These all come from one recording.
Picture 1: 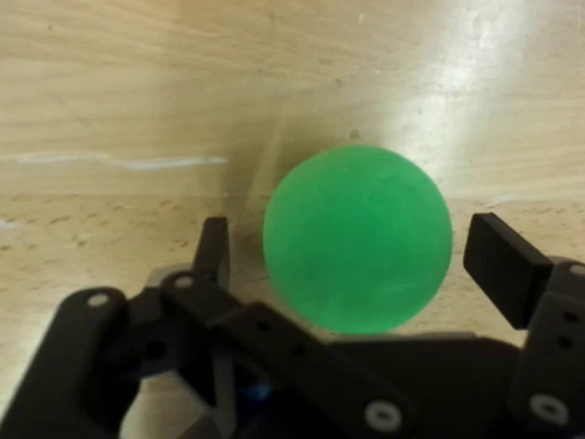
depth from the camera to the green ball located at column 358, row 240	13.7 cm
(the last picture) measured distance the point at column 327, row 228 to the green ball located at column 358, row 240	1.0 cm
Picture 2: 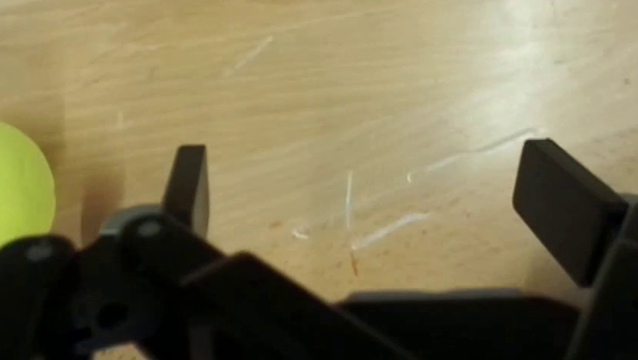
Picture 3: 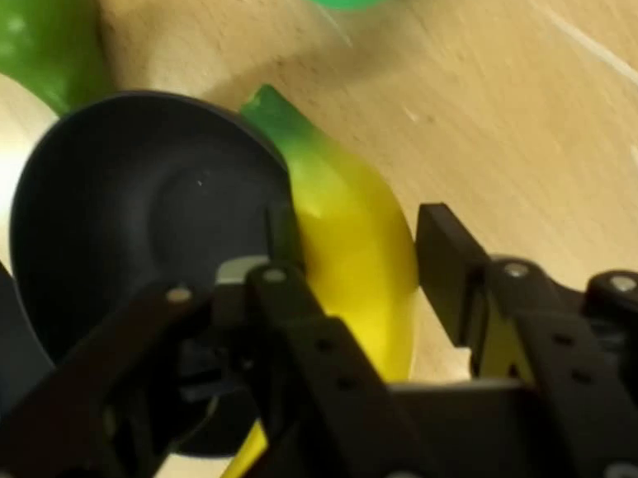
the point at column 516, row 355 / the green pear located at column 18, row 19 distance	26.8 cm
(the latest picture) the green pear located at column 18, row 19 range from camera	26.9 cm
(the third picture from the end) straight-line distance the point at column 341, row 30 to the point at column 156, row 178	9.0 cm
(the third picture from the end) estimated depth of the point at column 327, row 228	13.8 cm
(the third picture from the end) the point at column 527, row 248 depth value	13.2 cm
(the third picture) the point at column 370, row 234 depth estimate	16.0 cm
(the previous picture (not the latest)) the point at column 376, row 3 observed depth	25.1 cm
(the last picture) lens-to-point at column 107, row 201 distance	31.8 cm
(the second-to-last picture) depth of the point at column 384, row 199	26.7 cm
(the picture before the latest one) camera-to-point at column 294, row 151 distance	25.4 cm
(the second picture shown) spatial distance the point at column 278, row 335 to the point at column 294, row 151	18.0 cm
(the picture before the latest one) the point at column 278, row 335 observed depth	7.7 cm
